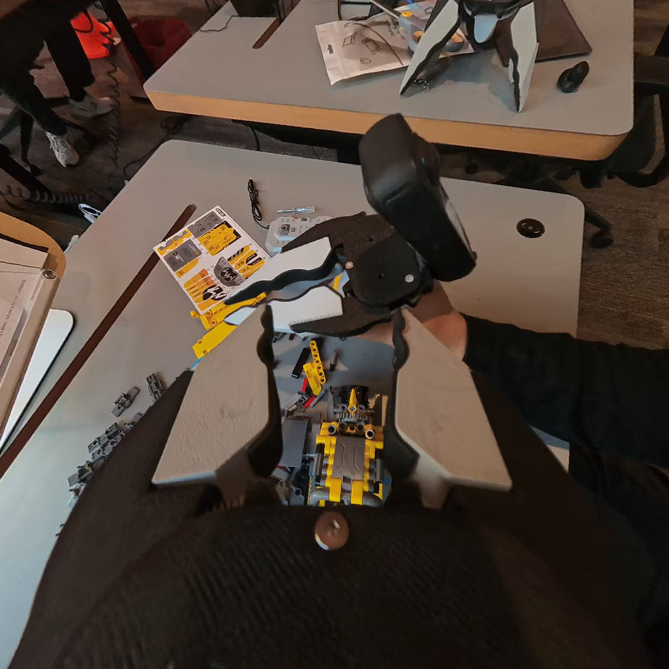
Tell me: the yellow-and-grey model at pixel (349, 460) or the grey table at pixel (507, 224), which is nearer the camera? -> yellow-and-grey model
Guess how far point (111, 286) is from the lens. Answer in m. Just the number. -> 0.434
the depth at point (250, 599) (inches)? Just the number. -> 1.7
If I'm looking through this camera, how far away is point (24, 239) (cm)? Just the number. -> 36.0
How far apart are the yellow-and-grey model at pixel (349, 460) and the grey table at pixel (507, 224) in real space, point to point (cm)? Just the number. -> 38.6
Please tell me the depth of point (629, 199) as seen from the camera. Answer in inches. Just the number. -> 46.4
